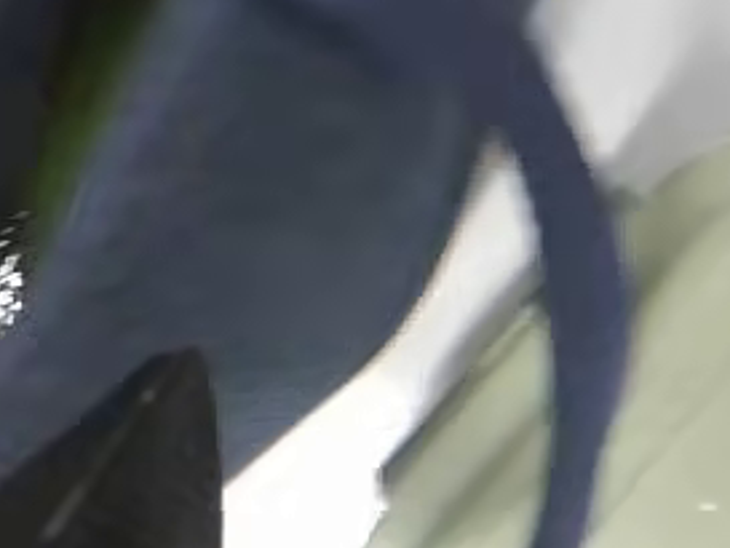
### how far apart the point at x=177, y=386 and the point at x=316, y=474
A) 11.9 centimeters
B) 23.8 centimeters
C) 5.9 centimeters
B

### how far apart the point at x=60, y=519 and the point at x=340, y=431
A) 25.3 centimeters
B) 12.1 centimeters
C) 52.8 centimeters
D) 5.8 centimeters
A

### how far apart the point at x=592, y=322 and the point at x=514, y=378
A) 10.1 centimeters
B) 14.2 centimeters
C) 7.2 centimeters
C

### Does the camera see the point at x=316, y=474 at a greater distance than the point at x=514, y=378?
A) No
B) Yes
B

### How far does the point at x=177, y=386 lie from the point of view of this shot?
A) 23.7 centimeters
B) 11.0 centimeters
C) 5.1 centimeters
B

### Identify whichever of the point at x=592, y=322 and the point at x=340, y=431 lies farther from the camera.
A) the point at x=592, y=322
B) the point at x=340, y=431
B

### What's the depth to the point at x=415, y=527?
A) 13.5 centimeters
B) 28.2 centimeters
B

